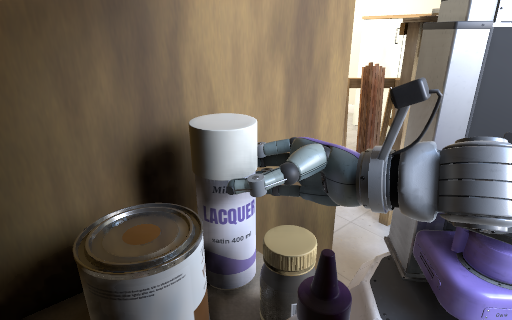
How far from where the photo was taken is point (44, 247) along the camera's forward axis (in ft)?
1.124

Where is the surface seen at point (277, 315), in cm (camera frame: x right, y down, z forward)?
(1.9, 14.1, 29.8)

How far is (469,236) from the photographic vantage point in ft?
2.380

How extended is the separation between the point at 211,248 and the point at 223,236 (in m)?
0.024

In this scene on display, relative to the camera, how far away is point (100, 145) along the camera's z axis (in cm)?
35.0

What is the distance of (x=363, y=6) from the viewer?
3465 millimetres

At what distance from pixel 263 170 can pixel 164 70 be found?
168 mm

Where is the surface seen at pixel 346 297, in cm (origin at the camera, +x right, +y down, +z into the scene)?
(4.8, 7.3, 17.5)

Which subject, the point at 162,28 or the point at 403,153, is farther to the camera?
the point at 162,28

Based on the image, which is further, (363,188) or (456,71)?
(456,71)

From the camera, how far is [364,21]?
3.000 metres

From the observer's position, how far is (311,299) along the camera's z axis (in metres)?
0.173

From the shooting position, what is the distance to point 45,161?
1.053ft

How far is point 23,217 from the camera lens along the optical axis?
1.058ft

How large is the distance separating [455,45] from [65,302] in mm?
826

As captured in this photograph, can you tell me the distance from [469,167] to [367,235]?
1388mm

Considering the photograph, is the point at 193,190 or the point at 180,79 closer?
the point at 180,79

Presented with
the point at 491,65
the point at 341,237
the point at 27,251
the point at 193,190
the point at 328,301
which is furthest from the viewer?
the point at 341,237

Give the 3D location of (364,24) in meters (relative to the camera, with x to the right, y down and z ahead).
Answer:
(0.993, -1.240, 3.007)

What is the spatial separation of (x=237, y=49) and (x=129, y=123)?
18.0cm

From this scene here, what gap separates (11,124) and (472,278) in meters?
0.830

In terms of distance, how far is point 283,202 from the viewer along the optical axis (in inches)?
23.69

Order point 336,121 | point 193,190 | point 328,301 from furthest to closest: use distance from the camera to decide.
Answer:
point 336,121
point 193,190
point 328,301
